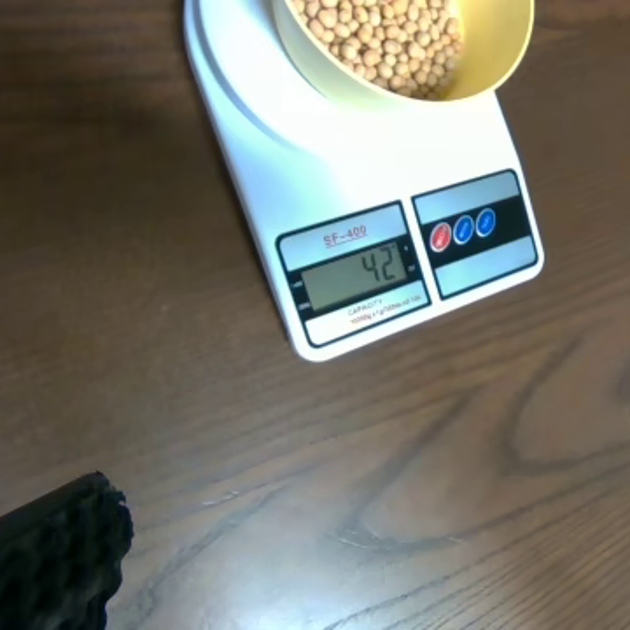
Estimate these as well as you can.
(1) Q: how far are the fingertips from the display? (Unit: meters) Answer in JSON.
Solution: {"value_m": 0.192}
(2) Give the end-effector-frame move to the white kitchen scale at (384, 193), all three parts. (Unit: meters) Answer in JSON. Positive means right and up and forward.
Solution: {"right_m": -0.007, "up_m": 0.002, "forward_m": 0.209}
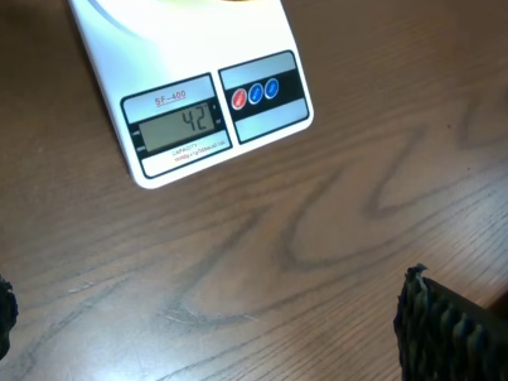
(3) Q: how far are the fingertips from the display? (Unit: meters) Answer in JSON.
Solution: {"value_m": 0.192}
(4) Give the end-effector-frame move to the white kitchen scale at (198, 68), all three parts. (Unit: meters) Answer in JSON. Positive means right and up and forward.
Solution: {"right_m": -0.007, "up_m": 0.001, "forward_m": 0.209}
